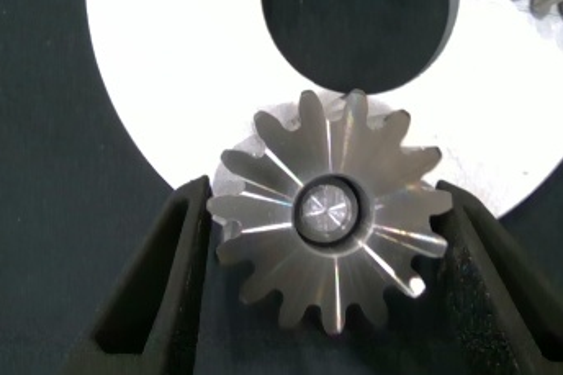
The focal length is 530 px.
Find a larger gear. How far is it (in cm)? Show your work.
Position in the image: (329, 212)
Edge pixels: (211, 212), (444, 212)
Span in the image = 444 - 211 = 233 px
True span ≈ 4.8 cm
Depth = focal length * true span / span in the image = 530 * 4.8 / 233 = 10.9 cm
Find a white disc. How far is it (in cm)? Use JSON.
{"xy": [499, 100], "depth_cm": 14.2}
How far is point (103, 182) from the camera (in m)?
0.147
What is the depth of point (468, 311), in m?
0.099
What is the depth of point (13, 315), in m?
0.150
